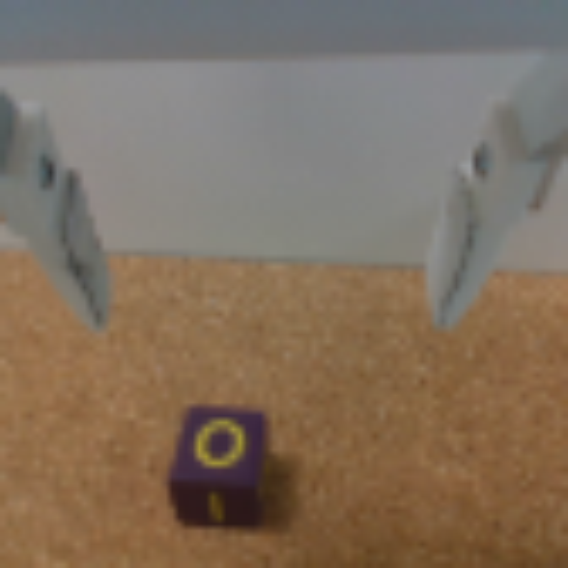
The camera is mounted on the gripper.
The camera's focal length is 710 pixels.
Relative to the camera, is the spot at [273, 307] nearer than the purple block @ [226, 456]? (Y/N)

N

Estimate depth: the spot at [368, 240]. I need it in cm.

The spot at [368, 240] lies at roughly 40.4 cm from the camera.

The spot at [240, 246] — depth in cm?

The picture puts the spot at [240, 246] at a depth of 41.9 cm.

Does the spot at [172, 260] appear deeper in the image than the spot at [179, 503]? (Y/N)

Y

In this picture, how far from the camera is the spot at [118, 510] in cm?

The spot at [118, 510] appears at a camera distance of 30.0 cm.

The spot at [104, 544] — depth in cm?

The estimated depth of the spot at [104, 544] from the camera is 28.9 cm.

The spot at [273, 307] to the purple block @ [226, 456], how far in cm?

Measured in 3D, the distance from the spot at [273, 307] to the purple block @ [226, 456] is 12.0 cm.

